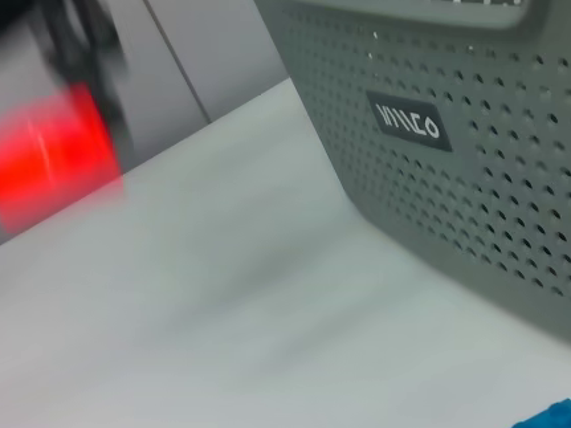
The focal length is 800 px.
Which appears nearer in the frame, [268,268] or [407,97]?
[407,97]

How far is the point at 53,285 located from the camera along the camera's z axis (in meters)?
0.581

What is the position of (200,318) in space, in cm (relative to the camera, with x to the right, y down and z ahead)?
(-4.9, 6.1, 46.5)

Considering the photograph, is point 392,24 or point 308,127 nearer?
point 392,24

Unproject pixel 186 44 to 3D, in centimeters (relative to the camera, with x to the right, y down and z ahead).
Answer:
(-8.7, -14.9, 72.1)

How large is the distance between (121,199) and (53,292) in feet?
0.372

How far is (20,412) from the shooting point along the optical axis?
0.465 meters

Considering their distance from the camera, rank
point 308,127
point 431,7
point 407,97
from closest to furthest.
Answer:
point 431,7, point 407,97, point 308,127

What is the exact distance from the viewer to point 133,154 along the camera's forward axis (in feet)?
2.413

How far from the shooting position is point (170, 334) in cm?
46.5

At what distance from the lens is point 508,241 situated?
1.024 feet

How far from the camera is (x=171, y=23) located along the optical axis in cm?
70.9

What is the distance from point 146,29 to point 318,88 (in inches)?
13.52

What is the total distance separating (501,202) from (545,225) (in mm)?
21

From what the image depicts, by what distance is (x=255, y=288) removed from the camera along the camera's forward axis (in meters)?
0.467

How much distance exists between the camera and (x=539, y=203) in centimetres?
27.9

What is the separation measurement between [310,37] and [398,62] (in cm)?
7.6

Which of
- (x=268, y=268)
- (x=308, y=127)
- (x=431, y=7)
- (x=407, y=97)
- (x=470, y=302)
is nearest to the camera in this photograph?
(x=431, y=7)

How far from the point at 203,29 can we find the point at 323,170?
237 millimetres

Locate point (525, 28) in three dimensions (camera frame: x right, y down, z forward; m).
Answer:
(0.067, -0.052, 0.227)

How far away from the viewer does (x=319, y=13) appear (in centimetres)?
34.0

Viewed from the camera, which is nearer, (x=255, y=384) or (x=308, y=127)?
(x=255, y=384)

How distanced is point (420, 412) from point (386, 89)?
13.6 centimetres
